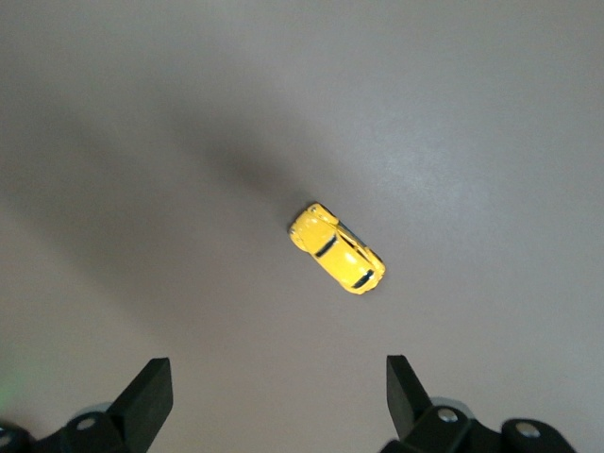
TCP delta to the yellow beetle car: 3 cm to the right, 3 cm up, 20 cm forward
